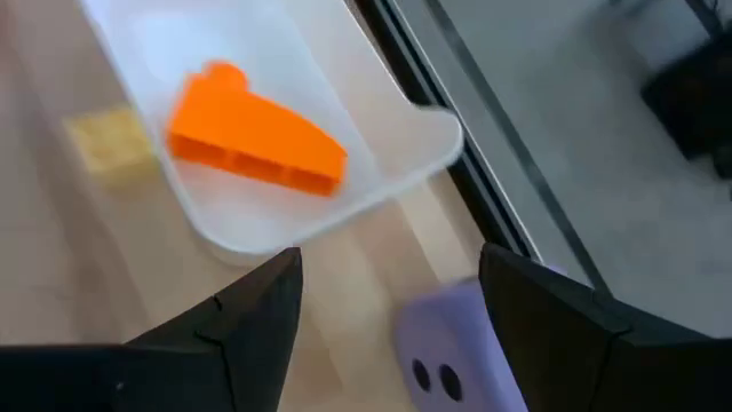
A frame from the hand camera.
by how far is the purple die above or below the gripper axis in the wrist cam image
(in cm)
down 5.6 centimetres
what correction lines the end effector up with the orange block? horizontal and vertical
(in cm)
left 6.8 centimetres; up 1.8 centimetres
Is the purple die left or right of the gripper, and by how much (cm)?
right 2.8 centimetres
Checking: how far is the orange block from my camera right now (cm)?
20.0 centimetres
